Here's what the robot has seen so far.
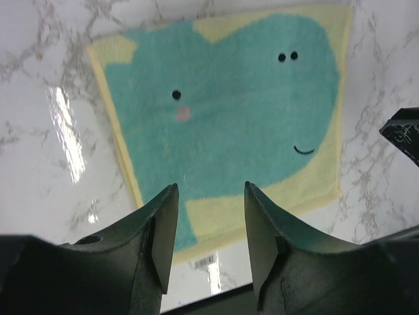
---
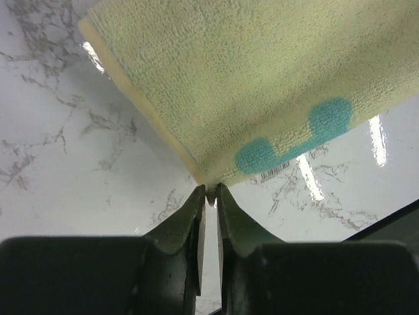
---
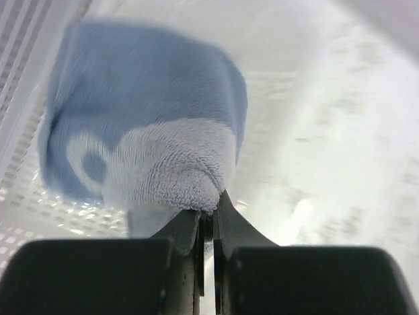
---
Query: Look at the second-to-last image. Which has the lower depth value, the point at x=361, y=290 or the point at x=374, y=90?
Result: The point at x=361, y=290
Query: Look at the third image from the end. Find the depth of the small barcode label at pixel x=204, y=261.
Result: 12.5 inches
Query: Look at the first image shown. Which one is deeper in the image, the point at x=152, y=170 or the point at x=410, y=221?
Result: The point at x=410, y=221
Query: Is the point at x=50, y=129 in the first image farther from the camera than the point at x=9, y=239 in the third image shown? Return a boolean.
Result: False
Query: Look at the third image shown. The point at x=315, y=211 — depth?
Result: 15.9 inches
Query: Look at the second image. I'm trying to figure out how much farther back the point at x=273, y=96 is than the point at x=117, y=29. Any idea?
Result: 0.9 inches
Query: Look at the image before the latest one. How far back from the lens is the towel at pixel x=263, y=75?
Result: 5.5 inches
